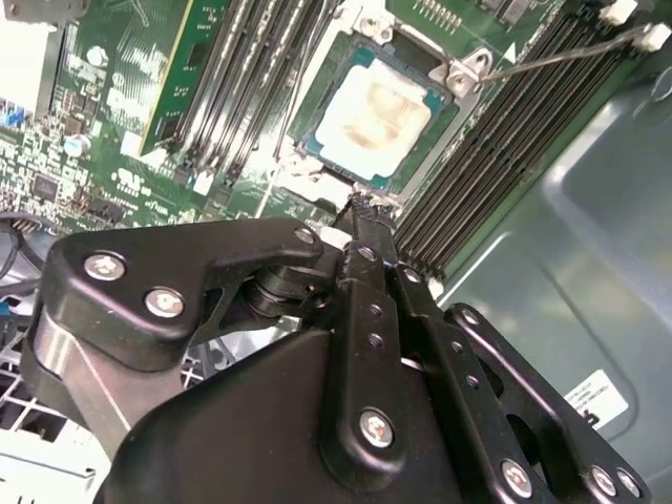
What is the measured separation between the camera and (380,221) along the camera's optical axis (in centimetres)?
15.4

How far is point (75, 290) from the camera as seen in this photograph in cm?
6.3

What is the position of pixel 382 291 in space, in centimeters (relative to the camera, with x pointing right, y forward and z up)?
(1.3, 10.9, -1.1)

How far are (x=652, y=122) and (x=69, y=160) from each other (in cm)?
26.8

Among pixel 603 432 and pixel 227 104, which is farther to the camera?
pixel 227 104

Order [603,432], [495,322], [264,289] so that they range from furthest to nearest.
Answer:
[495,322]
[603,432]
[264,289]

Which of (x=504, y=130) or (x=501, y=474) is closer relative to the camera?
(x=501, y=474)

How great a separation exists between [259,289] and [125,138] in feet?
0.464

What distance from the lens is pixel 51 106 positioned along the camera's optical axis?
193 mm

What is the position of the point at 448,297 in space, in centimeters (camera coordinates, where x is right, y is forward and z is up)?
(6.7, 24.5, -2.8)

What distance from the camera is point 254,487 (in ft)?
0.173

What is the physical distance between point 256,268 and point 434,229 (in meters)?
0.148

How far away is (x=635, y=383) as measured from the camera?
132mm

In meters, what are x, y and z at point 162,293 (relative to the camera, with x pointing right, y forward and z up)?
(-0.029, 0.071, -0.007)

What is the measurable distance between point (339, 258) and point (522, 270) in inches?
4.65

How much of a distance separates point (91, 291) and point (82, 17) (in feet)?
0.547

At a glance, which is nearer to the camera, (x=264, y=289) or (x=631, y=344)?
(x=264, y=289)

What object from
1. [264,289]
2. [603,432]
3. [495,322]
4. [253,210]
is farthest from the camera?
[253,210]

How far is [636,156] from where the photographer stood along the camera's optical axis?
172 millimetres

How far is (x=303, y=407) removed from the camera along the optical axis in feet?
0.222

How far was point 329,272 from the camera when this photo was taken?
116 millimetres

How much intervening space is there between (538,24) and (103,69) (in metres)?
0.191

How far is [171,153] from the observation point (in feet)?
0.642
